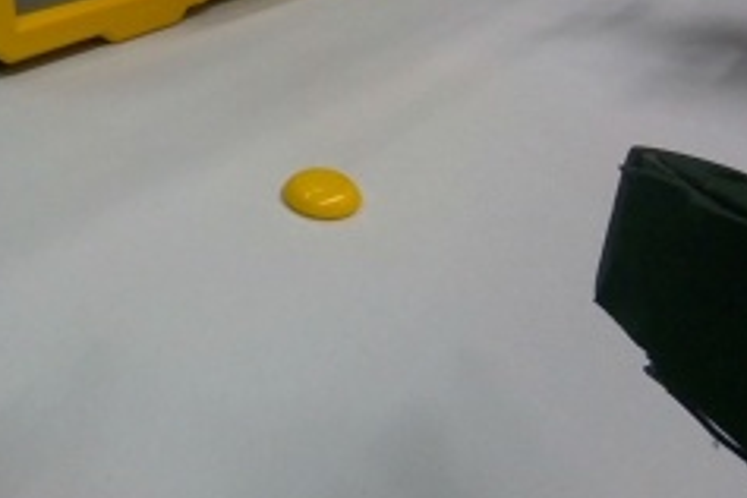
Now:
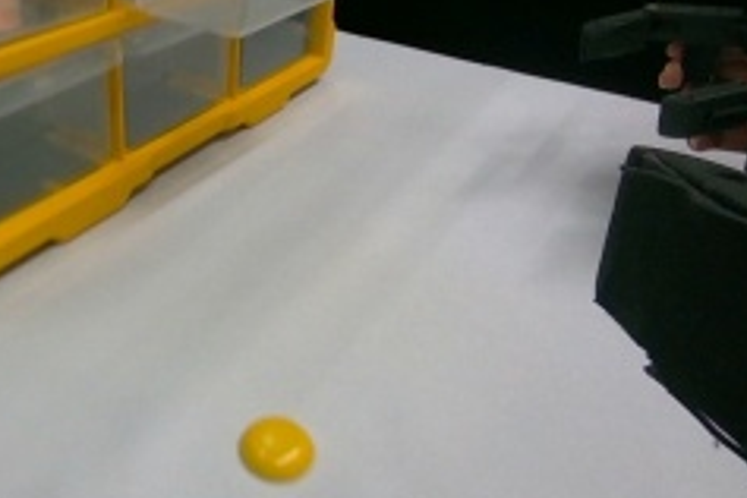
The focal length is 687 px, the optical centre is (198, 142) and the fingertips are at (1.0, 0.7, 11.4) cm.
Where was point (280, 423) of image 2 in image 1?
[328, 173]
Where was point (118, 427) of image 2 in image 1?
[156, 169]
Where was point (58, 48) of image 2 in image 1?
out of view
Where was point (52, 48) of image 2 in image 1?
out of view
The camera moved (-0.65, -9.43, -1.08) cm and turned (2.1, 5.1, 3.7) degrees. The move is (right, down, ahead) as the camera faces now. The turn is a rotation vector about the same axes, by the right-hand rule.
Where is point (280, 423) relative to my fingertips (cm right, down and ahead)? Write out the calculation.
Match in image 1: (328, 173)
Lens distortion: small
Without the rotation = (328, 173) rotated by (-2.1, -5.1, -3.7) degrees = (268, 191)
Shift in y = 191 - 423 = -232 px
Pixels from centre = 191 - 142 = 49 px
Depth = (focal length * move down - pixels from centre * move ahead) / shift = (687 * (-9.43) - 49 * (-1.08)) / (-232) = (-6478.41 - (-52.92)) / (-232) = -6425.49 / (-232) = 27.7 cm
Right of the camera = (x - centre x) * depth / focal length = (280 - 198) * 27.7 / 687 = 3.3 cm
Down from the camera = (y - centre y) * depth / focal length = (423 - 142) * 27.7 / 687 = 11.3 cm
From the fingertips = (right, down, depth) - fingertips = (3.3, 11.3, 27.7) - (1.0, 0.7, 11.4) = (2.3, 10.6, 16.3) cm
Would the fingertips close on that exact spot? no
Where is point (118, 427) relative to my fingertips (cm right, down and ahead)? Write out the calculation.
Match in image 1: (156, 169)
Lens distortion: small
Without the rotation = (156, 169) rotated by (-2.1, -5.1, -3.7) degrees = (97, 199)
Shift in y = 199 - 427 = -228 px
Pixels from centre = 199 - 142 = 57 px
Depth = (focal length * move down - pixels from centre * move ahead) / shift = (687 * (-9.43) - 57 * (-1.08)) / (-228) = (-6478.41 - (-61.56)) / (-228) = -6416.85 / (-228) = 28.1 cm
Right of the camera = (x - centre x) * depth / focal length = (118 - 198) * 28.1 / 687 = -3.3 cm
Down from the camera = (y - centre y) * depth / focal length = (427 - 142) * 28.1 / 687 = 11.7 cm
From the fingertips = (right, down, depth) - fingertips = (-3.3, 11.7, 28.1) - (1.0, 0.7, 11.4) = (-4.3, 11.0, 16.7) cm
Would the fingertips close on that exact spot? no
